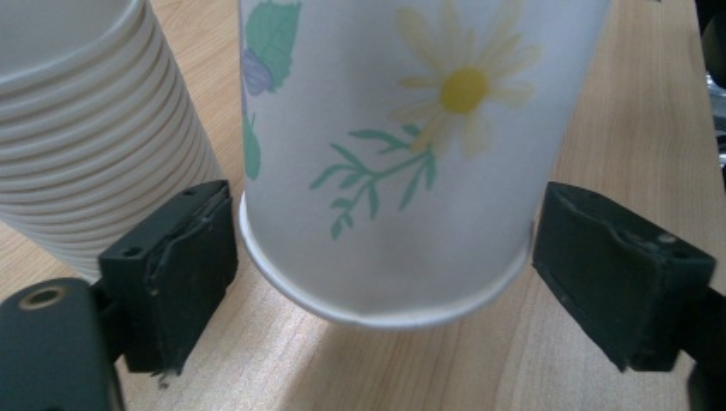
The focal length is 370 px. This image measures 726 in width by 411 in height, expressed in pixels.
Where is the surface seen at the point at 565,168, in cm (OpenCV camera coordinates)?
(11.0, -2.0, 20.2)

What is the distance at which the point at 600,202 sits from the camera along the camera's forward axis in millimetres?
84

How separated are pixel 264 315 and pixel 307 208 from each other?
3.61 inches

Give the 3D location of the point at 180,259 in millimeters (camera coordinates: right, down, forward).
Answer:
(-36, 10, 72)

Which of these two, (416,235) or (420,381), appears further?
(420,381)

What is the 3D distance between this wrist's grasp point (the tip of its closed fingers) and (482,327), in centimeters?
7.2

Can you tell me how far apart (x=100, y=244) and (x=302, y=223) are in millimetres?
89

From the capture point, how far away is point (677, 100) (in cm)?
23.9

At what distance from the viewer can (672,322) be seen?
0.065m

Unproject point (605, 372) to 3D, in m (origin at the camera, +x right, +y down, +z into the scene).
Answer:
(0.093, 0.064, 0.141)

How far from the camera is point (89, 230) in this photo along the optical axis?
0.385 ft

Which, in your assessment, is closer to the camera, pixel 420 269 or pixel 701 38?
pixel 420 269

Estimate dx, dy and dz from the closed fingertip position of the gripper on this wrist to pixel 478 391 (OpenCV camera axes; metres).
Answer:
(0.033, 0.066, 0.024)

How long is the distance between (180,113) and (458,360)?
0.134 meters

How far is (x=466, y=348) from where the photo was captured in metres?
0.145

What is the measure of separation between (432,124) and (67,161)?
3.83 inches

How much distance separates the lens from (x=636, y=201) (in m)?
0.190

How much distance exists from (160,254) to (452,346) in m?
0.116

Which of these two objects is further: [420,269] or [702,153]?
[702,153]

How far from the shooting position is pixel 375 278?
0.073 m

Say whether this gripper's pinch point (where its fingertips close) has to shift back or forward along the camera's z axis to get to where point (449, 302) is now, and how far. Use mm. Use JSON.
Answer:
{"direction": "back", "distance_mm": 32}

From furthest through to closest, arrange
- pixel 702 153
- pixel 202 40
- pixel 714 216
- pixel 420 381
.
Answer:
pixel 202 40 > pixel 702 153 > pixel 714 216 > pixel 420 381

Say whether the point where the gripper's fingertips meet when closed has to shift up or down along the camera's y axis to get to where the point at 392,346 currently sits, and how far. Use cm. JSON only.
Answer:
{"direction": "down", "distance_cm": 5.3}

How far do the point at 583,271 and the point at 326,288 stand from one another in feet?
0.183

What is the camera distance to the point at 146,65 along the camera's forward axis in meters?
0.104

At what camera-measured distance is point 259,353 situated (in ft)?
0.464

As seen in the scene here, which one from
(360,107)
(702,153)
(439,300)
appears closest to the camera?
(360,107)
